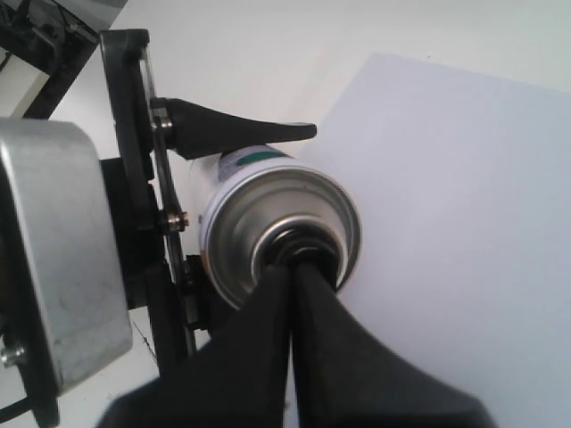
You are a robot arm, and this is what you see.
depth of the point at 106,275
Approximately 15.6 cm.
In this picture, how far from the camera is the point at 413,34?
Approximately 28.8 cm.
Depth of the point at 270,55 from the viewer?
39.0 cm, roughly.
